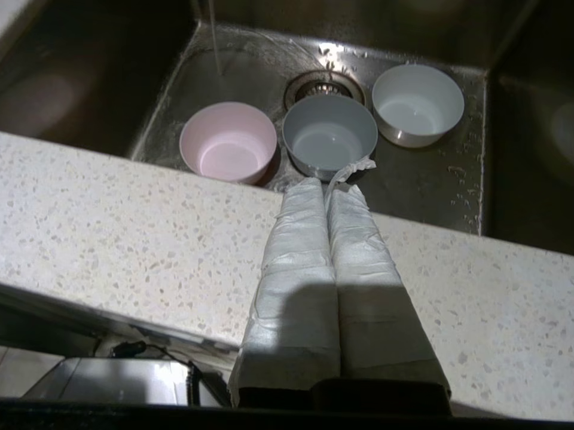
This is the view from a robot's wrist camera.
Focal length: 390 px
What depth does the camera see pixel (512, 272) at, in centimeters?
Close to 22.2 centimeters.
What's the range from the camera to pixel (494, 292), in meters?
0.217 meters or so.
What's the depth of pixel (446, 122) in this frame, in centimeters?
Depth: 51.3 centimeters.
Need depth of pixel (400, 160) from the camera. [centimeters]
It's roughly 52.0 centimeters from the lens.
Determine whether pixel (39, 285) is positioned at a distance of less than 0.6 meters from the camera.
Yes
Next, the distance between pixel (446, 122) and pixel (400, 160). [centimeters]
It's about 7.9 centimeters.
